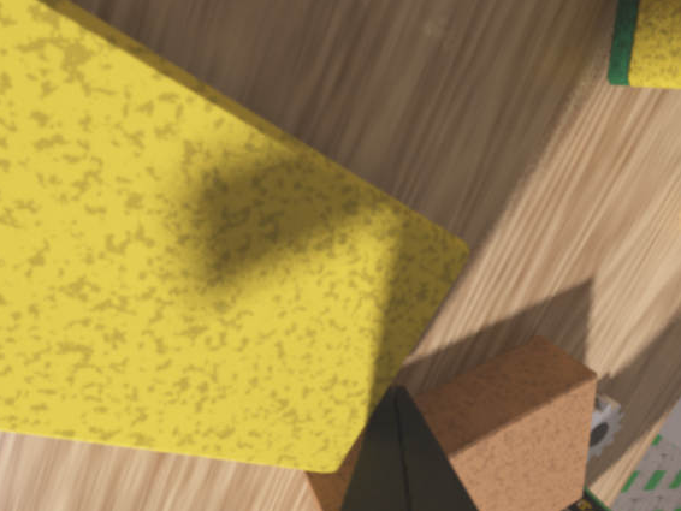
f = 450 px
Does the camera see the box near [501, 438] at a greater distance than pixel [587, 304]?
no
How far does the sponge near [169, 253] lie from the point of view of this shot?
About 7.1 cm.
Does pixel [607, 4] lie beyond 20 cm of the camera?
no
